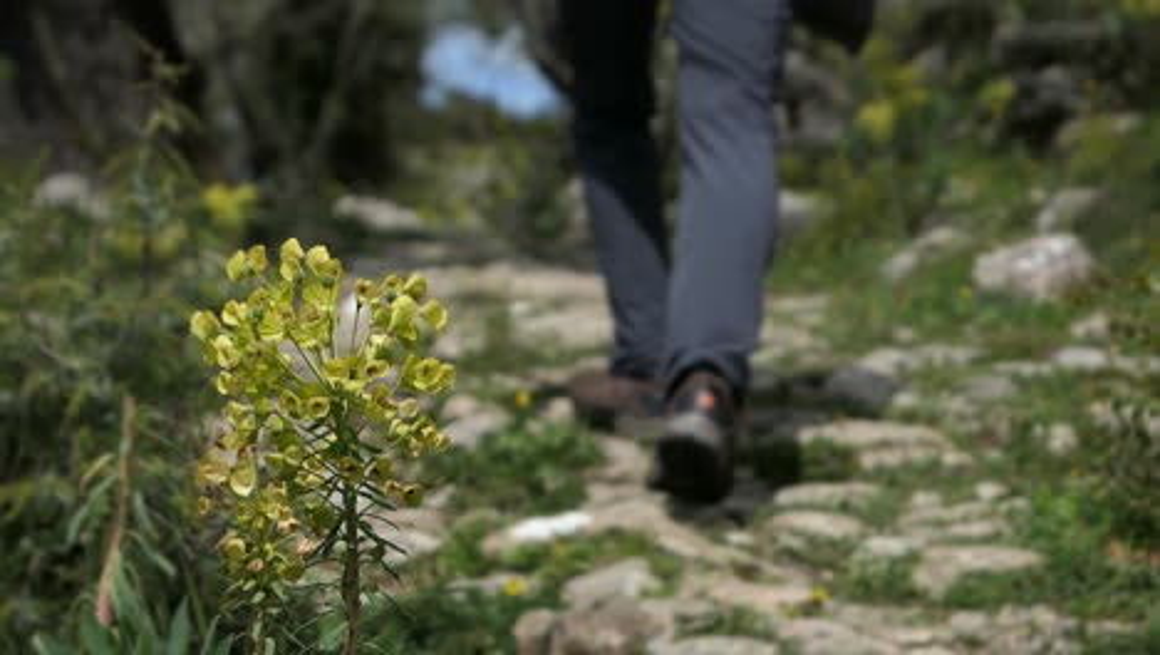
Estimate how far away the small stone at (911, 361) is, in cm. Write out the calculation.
Opposite edges: (856, 365), (982, 355)
True span ~ 34.2 cm
Span in the image = sqrt((982 - 856)**2 + (365 - 355)**2) = 126 px
Focal length ~ 1660 px
Distance from the camera = focal length * true span / span in the image = 1660 * 34.2 / 126 = 450.6 cm
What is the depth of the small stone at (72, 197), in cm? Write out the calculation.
Opposite edges: (34, 191), (109, 210)
True span ~ 31.3 cm
Span in the image = sqrt((109 - 34)**2 + (210 - 191)**2) = 77 px
Distance from the camera = focal length * true span / span in the image = 1660 * 31.3 / 77 = 674.8 cm
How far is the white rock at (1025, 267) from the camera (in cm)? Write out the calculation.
Opposite edges: (978, 287), (1090, 252)
True span ~ 36.9 cm
Span in the image = sqrt((1090 - 978)**2 + (287 - 252)**2) = 117 px
Distance from the camera = focal length * true span / span in the image = 1660 * 36.9 / 117 = 523.5 cm
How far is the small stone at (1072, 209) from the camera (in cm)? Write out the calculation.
Opposite edges: (1039, 232), (1090, 186)
True span ~ 24.2 cm
Span in the image = sqrt((1090 - 1039)**2 + (232 - 186)**2) = 69 px
Distance from the camera = focal length * true span / span in the image = 1660 * 24.2 / 69 = 582.2 cm
